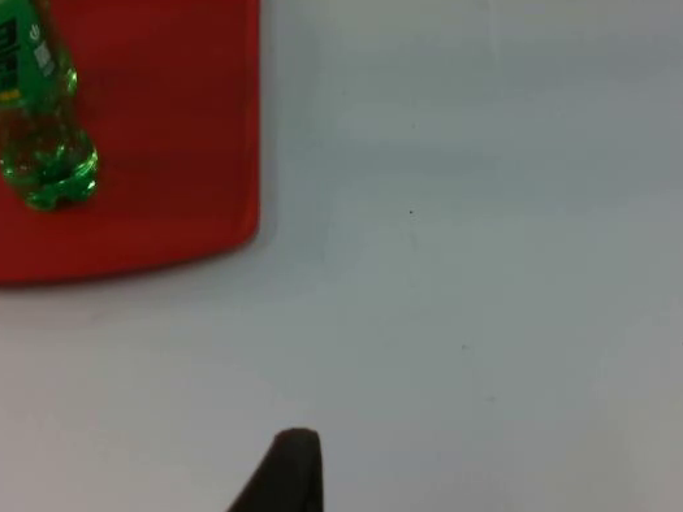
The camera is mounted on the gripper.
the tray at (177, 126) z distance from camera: 23.4 inches.
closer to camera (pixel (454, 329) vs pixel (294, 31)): Pixel (454, 329).
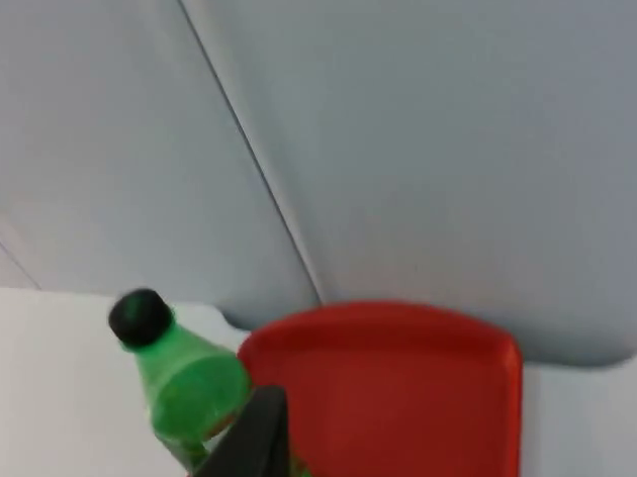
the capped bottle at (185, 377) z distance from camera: 13.3 inches.
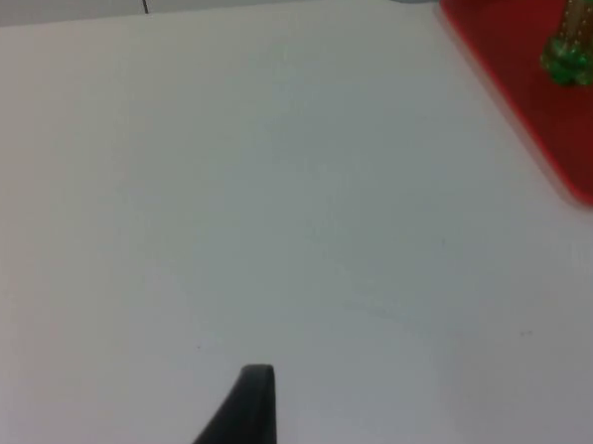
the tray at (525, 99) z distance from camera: 23.7 inches.
